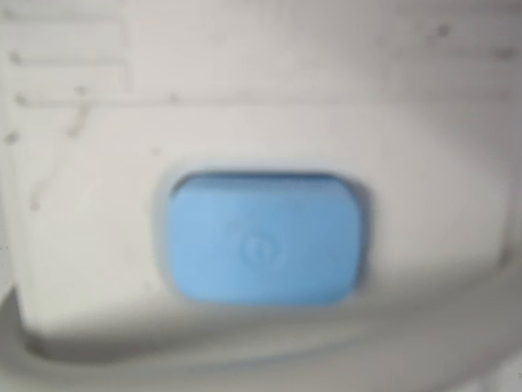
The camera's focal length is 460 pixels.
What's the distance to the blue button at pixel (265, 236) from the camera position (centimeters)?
Approximately 5.2 centimeters.
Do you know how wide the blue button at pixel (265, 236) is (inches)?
The blue button at pixel (265, 236): about 0.6 inches.
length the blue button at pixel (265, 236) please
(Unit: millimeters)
That's around 23 millimeters.
